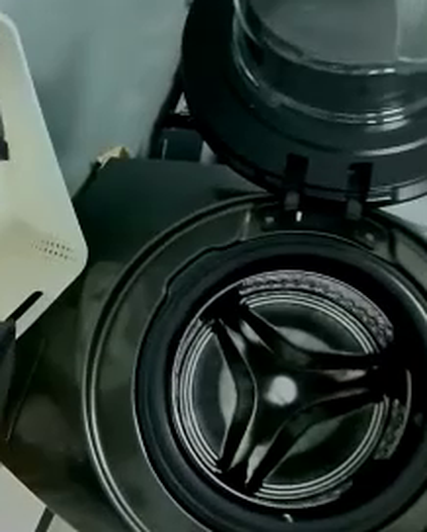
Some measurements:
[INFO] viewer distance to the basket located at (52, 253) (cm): 40.2
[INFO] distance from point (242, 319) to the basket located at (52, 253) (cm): 29.7
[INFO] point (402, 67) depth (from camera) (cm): 22.9
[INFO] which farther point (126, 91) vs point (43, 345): point (126, 91)
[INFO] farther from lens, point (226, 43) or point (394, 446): point (226, 43)
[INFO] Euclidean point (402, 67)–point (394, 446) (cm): 40.0
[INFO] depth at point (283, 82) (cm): 31.9
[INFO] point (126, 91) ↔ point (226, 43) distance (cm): 36.0
